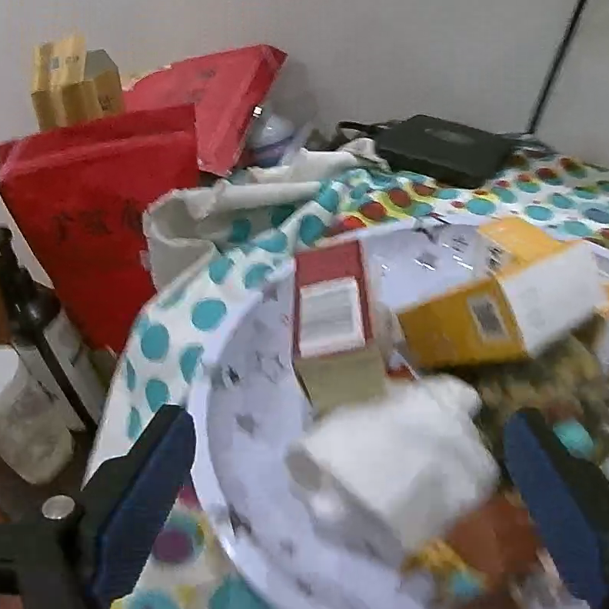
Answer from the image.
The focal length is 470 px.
Based on the photo, is the barcode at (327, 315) narrow enough to grip with fingers that open to 10mm? Format: JSON

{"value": false}

Pick the barcode as your reference: is the bottle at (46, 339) to the left or to the right in the frame? Format: JSON

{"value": "left"}

If the barcode stays put, does the bottle need a nudge closer to the camera or farther from the camera to meet it? Format: JSON

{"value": "closer"}

